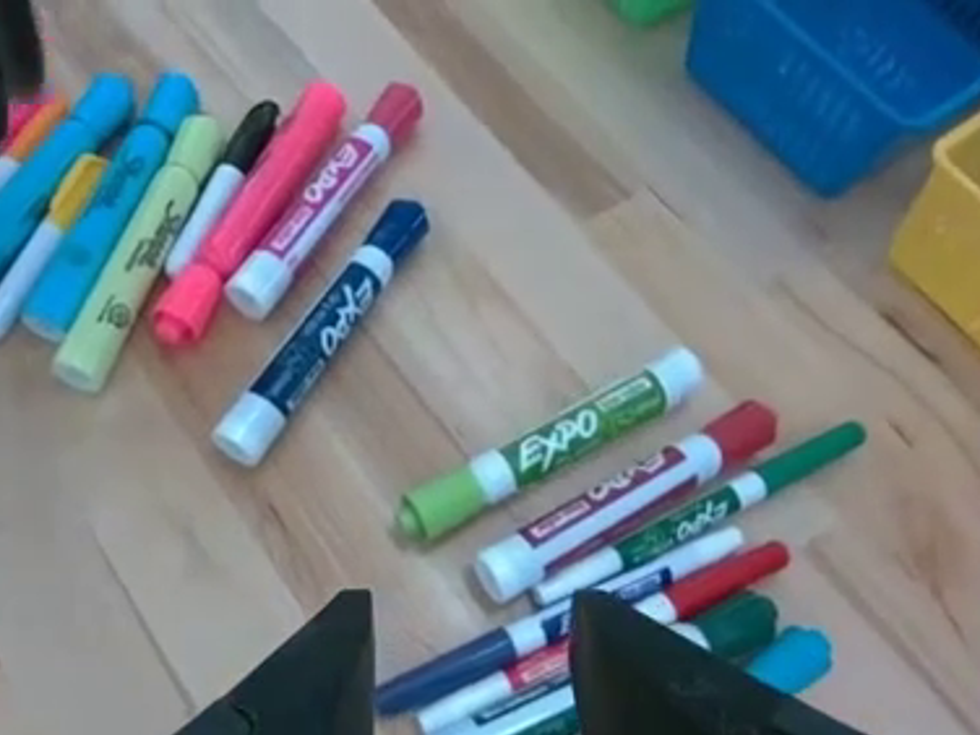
Question: When laying out callouts, which side of the yellow cap at 71,196, right or left, is farther from the gripper?
Answer: left

Question: Suppose the photo fades out column by column, beginning on the left. Is the yellow cap at 71,196 gone before the middle of the picture?
Answer: yes

